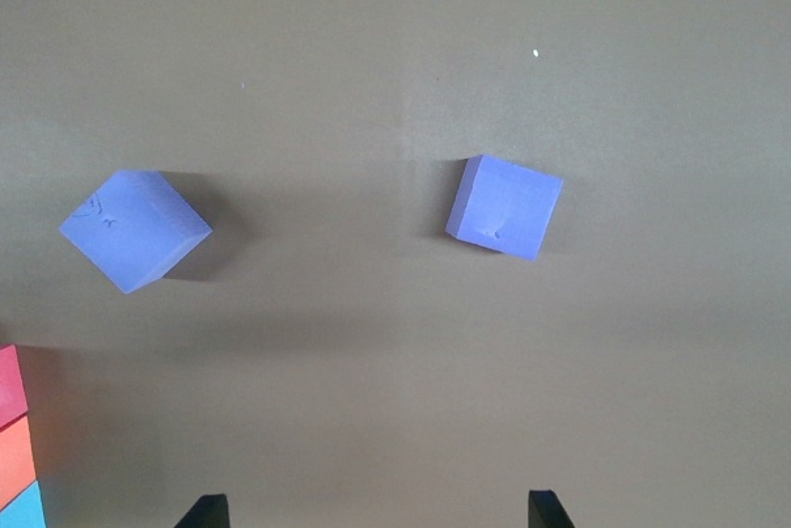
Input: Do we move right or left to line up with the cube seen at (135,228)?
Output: left
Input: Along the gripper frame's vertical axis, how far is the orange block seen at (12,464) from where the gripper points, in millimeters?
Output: 91 down
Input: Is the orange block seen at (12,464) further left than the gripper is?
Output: Yes.
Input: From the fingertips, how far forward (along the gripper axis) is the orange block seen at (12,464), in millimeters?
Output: 246
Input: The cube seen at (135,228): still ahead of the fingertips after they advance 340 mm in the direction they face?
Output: No.
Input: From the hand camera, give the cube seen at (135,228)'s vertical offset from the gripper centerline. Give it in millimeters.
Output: 98 up
